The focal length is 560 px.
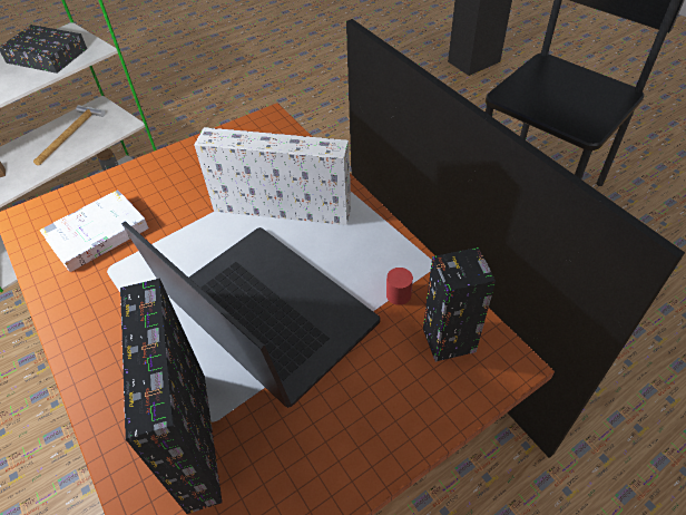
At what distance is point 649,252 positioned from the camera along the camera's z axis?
38.00 inches

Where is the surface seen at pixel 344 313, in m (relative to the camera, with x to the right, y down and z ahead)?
(0.003, 0.104, 1.043)

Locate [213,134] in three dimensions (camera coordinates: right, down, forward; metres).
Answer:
(-0.257, -0.244, 1.117)

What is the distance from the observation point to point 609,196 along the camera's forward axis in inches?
89.72

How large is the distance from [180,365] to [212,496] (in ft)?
0.67

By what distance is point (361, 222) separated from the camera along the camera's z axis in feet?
3.96

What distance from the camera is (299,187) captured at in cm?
113.9

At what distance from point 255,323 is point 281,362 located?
0.317 ft

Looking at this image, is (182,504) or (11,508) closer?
(182,504)

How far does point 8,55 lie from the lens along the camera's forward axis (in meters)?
1.85

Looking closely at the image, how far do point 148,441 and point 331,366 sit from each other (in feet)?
1.26

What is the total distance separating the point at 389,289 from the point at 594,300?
0.45 metres

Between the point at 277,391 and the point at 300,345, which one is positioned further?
the point at 300,345

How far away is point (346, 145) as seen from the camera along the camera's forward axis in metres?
1.08

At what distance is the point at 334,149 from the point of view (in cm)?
107.5

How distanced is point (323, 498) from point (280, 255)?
0.47 metres

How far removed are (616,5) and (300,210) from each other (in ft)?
4.69

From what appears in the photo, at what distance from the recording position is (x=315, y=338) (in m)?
1.01

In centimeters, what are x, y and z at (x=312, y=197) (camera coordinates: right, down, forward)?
(-6.3, -12.3, 115.5)

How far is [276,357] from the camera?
3.248 feet

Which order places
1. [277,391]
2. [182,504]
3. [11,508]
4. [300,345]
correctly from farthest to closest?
[11,508] > [300,345] > [277,391] > [182,504]

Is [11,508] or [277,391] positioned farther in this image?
[11,508]

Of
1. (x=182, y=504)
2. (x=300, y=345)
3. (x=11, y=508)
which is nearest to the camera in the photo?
(x=182, y=504)
